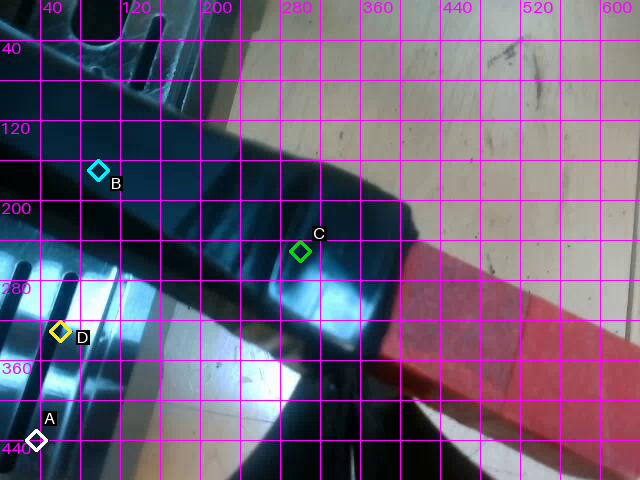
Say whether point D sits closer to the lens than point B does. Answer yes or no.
no
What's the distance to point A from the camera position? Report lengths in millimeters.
193
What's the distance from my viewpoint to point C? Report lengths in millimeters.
82
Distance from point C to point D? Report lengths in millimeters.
151
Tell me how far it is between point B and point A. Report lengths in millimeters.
142
